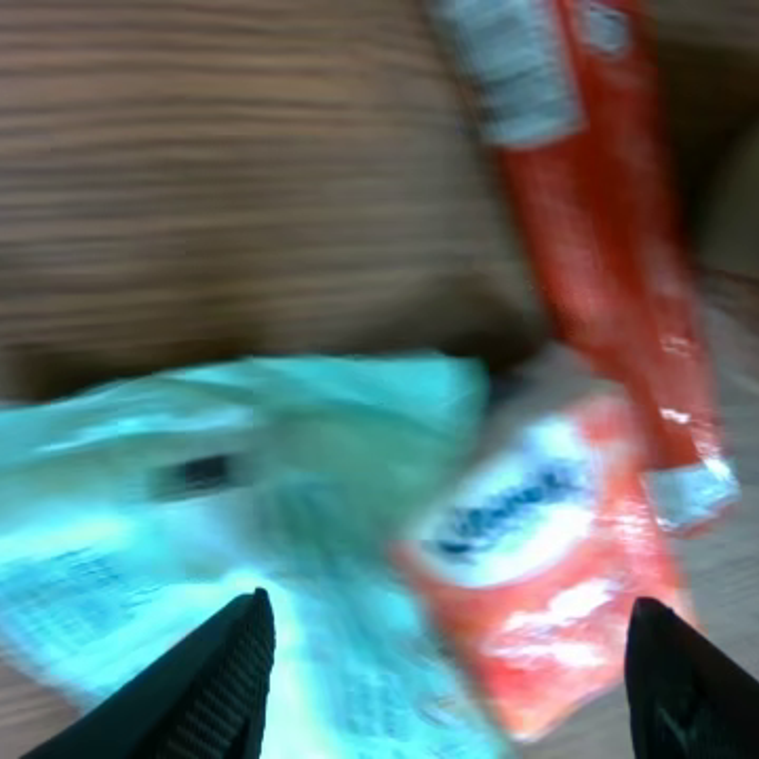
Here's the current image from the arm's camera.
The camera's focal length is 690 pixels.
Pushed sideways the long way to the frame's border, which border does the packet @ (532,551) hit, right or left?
left
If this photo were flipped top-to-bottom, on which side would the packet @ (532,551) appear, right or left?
right
